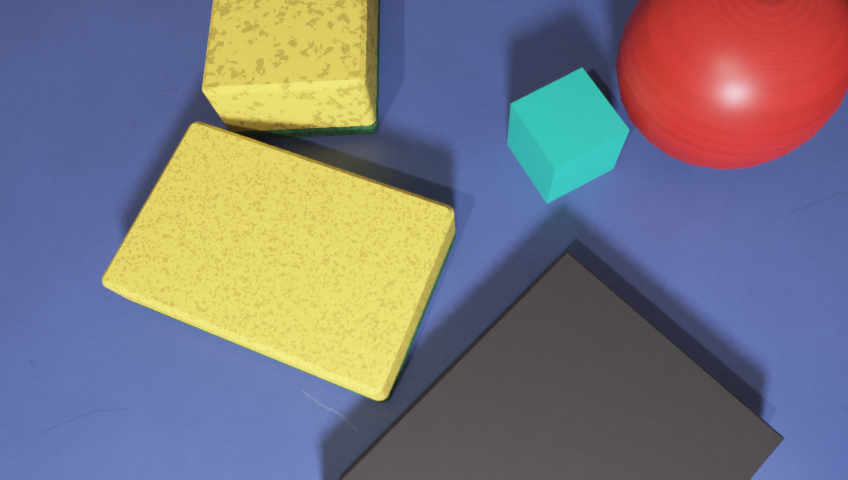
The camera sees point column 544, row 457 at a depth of 210 millimeters.
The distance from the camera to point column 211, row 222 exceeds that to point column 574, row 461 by 33 millimeters.
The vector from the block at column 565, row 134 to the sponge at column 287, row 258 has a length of 108 millimeters.
